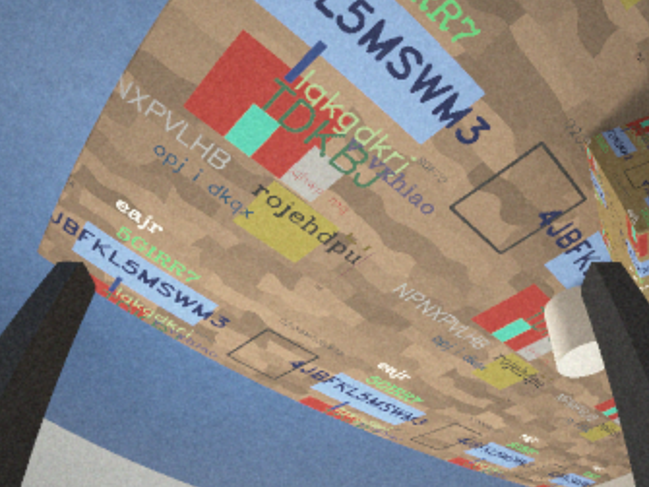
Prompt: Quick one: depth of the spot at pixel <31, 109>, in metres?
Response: 1.252 m

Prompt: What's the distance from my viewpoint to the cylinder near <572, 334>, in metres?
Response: 0.291 m

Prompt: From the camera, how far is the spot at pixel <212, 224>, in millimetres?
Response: 306 mm

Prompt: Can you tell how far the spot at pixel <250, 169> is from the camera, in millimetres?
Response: 271 mm

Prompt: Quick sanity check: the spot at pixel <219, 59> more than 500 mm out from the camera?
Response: nope

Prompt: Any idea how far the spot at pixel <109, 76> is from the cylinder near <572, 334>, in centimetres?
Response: 128.7 cm

